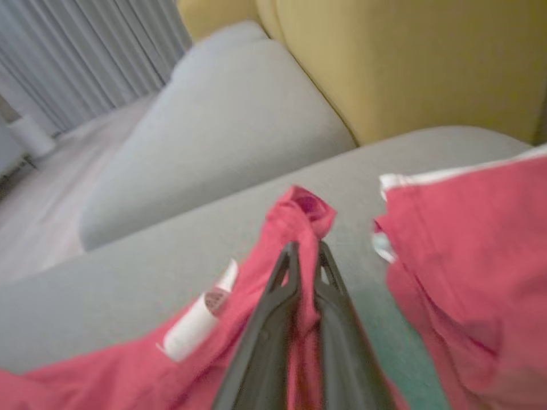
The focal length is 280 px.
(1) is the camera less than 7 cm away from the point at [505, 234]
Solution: Nope
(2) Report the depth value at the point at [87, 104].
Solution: The camera is 339.3 cm from the point at [87, 104].
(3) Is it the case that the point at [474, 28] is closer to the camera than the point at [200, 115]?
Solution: Yep
